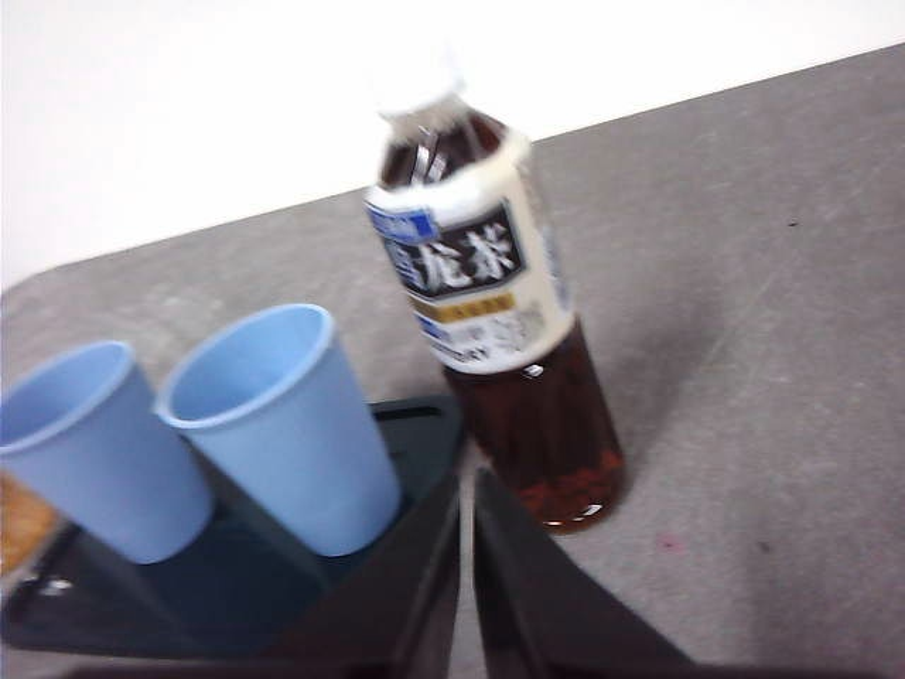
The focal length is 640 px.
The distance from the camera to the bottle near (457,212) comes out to 7.3 inches.
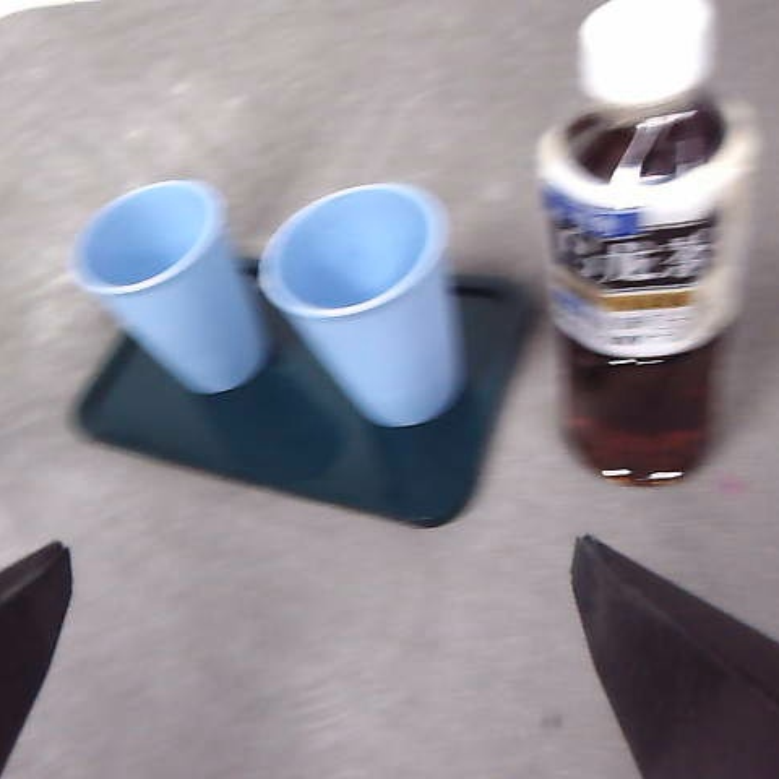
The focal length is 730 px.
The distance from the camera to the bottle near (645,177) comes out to 8.3 inches.
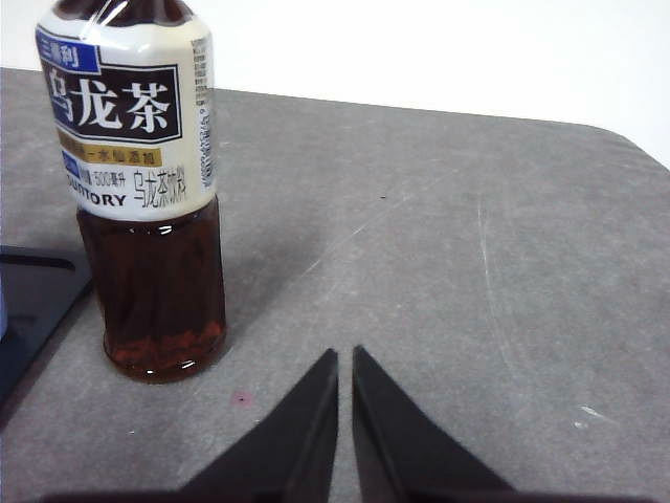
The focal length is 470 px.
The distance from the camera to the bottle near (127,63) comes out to 5.7 inches.
